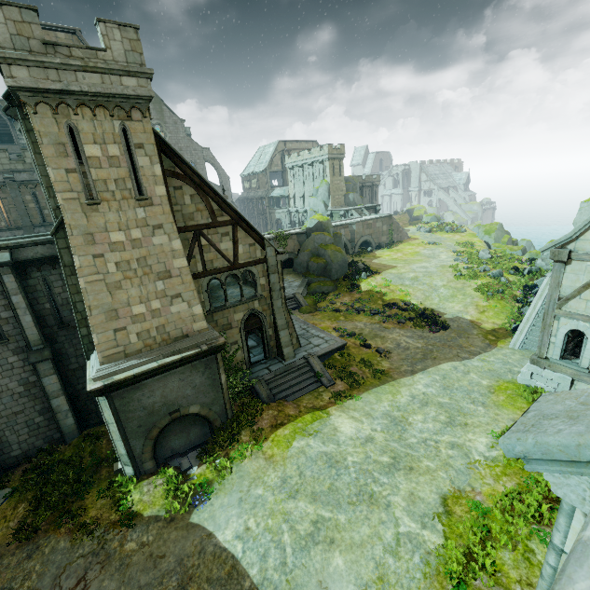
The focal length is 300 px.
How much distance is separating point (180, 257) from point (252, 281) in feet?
27.9

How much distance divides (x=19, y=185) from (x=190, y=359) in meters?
23.3

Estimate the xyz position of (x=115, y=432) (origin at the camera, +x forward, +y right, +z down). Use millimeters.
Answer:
(12032, -7244, 5543)

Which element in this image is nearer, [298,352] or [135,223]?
[135,223]

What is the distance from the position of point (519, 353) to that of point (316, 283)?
20112 mm

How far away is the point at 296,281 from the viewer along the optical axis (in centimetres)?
3556

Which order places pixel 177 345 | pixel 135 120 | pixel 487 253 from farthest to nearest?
pixel 487 253 → pixel 177 345 → pixel 135 120

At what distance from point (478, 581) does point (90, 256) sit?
16.0m

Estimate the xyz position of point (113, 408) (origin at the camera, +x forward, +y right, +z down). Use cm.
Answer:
(1166, -710, 443)

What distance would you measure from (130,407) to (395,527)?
10780 mm

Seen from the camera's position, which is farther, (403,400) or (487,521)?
(403,400)

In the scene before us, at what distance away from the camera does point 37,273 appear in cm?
1350

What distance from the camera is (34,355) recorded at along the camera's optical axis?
44.5 ft

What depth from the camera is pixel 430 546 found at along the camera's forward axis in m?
9.44

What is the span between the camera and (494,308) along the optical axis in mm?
25229

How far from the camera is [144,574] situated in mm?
9787

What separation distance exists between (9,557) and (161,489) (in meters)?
5.17

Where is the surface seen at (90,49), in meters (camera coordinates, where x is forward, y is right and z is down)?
(9.47, -6.49, -7.80)

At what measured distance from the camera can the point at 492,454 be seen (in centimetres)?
1227

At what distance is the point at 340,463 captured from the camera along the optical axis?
1251 centimetres

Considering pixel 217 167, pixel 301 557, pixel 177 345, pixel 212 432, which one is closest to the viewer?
pixel 301 557

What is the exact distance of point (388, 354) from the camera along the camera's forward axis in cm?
2064

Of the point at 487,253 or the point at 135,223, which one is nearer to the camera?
the point at 135,223
